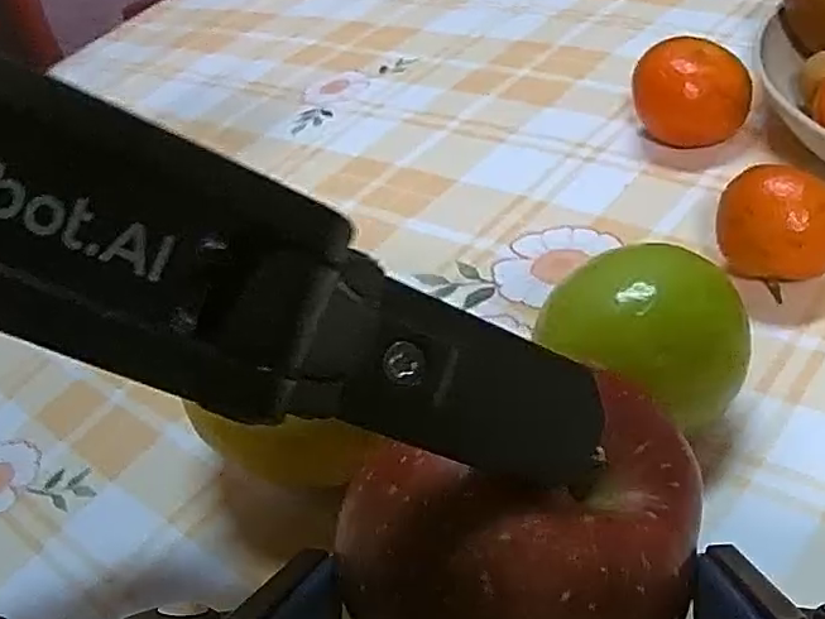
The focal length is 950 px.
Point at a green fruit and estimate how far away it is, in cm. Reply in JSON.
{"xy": [655, 312], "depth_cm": 19.0}
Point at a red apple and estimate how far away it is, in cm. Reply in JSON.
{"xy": [499, 593], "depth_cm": 12.0}
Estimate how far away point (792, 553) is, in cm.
18.7
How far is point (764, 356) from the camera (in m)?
0.231
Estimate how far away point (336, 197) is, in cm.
32.5
